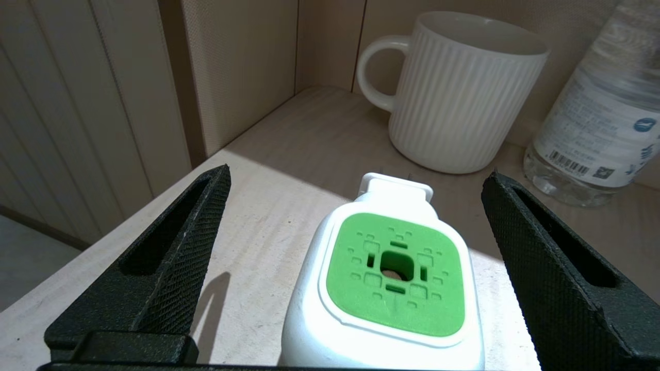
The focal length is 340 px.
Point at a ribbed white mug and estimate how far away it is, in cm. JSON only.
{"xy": [453, 98], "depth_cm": 21.6}
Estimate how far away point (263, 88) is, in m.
0.269
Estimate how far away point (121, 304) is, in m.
0.070
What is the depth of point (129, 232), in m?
0.178
